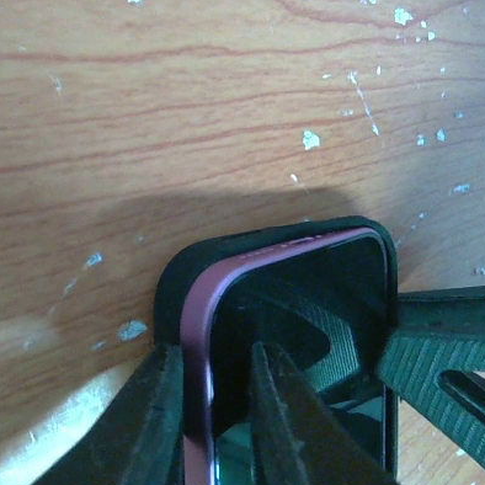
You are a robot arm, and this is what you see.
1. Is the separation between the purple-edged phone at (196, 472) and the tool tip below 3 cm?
Yes.
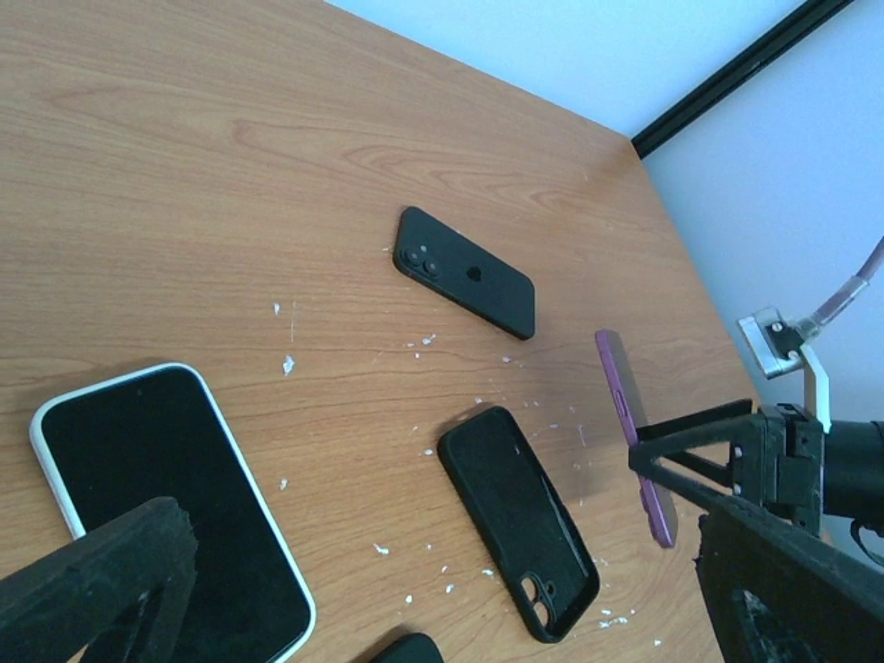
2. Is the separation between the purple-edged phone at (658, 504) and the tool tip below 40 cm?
Yes.
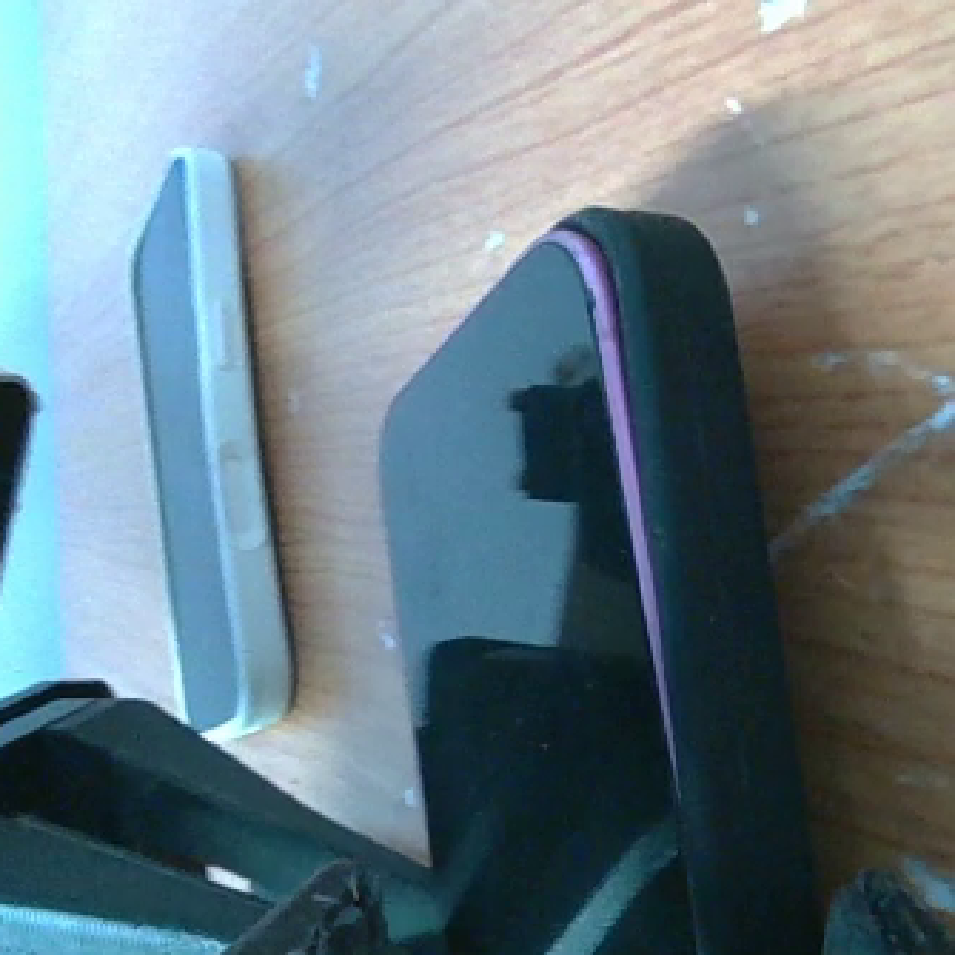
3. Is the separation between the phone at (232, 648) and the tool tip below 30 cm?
Yes.
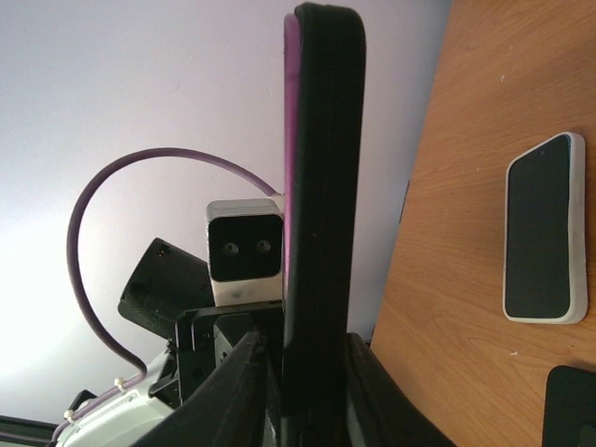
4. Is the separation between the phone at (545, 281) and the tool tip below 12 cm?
No.
